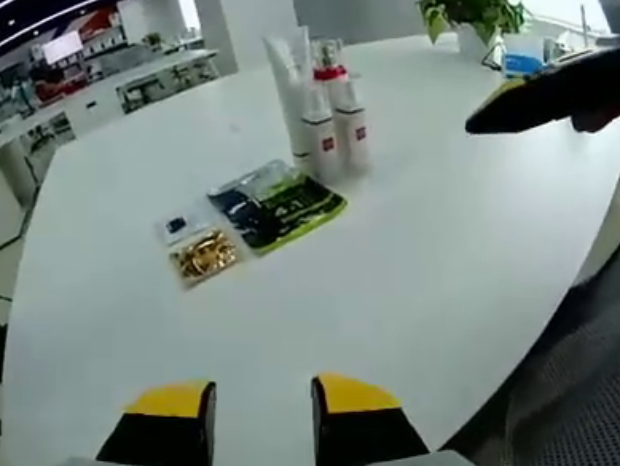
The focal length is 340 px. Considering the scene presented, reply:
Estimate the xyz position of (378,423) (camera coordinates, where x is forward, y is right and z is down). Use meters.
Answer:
(0.082, 0.021, 0.053)

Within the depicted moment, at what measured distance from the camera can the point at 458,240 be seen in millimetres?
295

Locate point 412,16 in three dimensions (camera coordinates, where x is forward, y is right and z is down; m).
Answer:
(2.260, 0.905, -1.732)

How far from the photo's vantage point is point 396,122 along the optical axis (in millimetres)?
531

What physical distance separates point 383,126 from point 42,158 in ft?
12.905

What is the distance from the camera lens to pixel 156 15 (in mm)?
4075

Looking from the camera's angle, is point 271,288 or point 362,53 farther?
point 362,53

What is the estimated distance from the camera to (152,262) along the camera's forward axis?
1.039 ft

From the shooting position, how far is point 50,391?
0.633 ft

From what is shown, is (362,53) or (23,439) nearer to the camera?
(23,439)

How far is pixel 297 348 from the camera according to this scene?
0.748ft

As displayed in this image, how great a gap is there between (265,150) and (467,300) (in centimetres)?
36.8

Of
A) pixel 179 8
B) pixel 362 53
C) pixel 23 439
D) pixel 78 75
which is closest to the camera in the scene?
pixel 23 439

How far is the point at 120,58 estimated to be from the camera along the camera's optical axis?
10.850 feet

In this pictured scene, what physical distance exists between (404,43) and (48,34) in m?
5.236

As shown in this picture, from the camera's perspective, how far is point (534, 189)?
1.123ft

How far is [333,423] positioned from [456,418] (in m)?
0.136
